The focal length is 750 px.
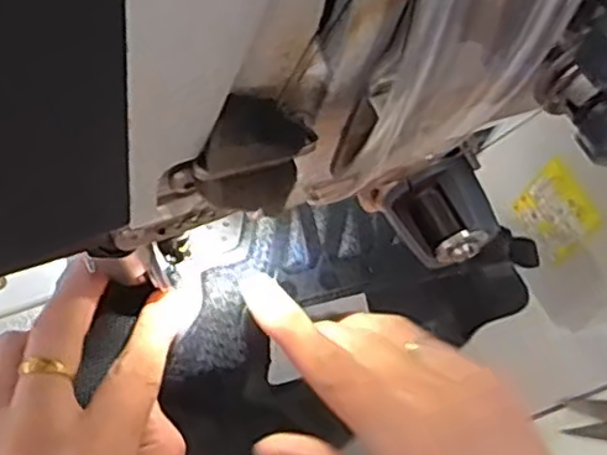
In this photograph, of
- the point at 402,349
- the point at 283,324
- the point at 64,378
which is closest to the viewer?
the point at 64,378

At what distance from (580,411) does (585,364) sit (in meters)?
0.034

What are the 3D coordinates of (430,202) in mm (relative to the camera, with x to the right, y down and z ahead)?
(29, -6, 183)

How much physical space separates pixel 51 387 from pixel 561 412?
0.361 meters

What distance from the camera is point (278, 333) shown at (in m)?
0.275

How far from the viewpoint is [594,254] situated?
474mm

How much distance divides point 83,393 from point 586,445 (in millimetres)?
352

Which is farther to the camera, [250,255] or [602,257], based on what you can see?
[602,257]

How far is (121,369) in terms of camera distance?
0.818ft

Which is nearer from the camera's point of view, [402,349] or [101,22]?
[101,22]

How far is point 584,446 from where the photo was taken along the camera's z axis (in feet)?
1.600

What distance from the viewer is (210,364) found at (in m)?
0.291

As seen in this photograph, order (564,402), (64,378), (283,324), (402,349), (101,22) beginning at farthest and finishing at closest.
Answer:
1. (564,402)
2. (402,349)
3. (283,324)
4. (64,378)
5. (101,22)

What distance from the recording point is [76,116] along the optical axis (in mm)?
129

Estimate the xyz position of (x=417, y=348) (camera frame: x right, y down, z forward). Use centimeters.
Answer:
(4.3, 4.7, 30.4)

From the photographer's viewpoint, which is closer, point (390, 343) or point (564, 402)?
point (390, 343)

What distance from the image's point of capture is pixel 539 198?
19.67 inches

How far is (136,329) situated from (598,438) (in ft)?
1.104

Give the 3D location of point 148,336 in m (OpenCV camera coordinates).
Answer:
(-0.056, 0.040, 0.267)

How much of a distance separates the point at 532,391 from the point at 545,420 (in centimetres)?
1.9

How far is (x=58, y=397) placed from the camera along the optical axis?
0.760ft

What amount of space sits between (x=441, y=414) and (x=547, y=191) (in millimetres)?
253

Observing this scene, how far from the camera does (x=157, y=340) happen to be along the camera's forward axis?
267 millimetres
